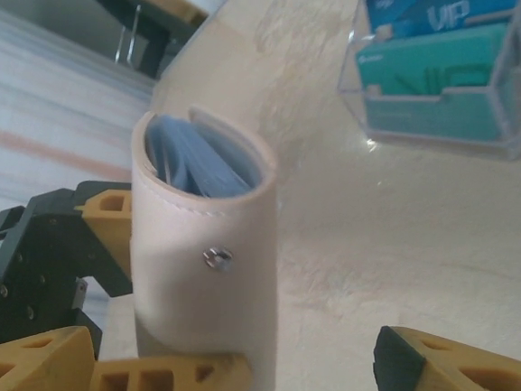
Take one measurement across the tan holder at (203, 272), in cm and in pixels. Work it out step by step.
True span: about 4.1 cm
Edges: (131, 260), (276, 260)
Apparent span = 276 - 131 = 145 px
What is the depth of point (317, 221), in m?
0.296
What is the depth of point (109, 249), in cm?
16.4
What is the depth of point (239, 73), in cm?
49.1
